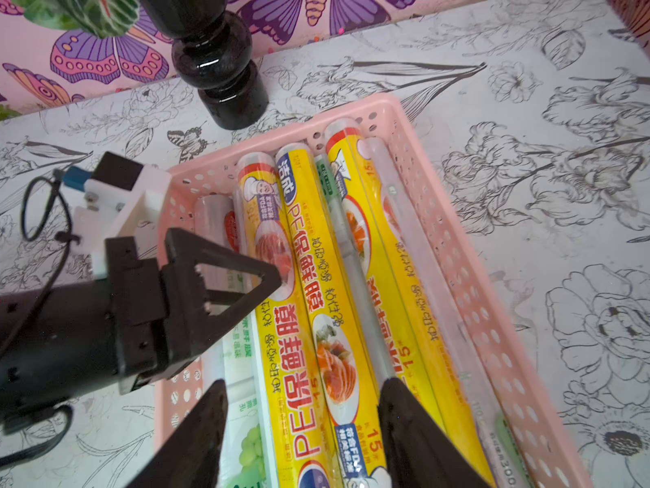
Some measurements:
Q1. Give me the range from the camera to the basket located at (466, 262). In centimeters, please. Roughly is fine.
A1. The camera is 21 cm from the basket located at (466, 262).

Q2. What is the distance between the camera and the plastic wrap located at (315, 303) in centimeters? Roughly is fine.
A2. 21 cm, roughly.

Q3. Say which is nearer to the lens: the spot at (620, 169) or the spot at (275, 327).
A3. The spot at (275, 327), it seems.

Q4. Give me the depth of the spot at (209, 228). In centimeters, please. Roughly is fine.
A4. 29 cm from the camera.

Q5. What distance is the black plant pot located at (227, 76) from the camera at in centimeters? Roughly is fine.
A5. 32 cm from the camera.

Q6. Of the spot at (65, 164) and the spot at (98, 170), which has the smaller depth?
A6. The spot at (98, 170) sits closer.

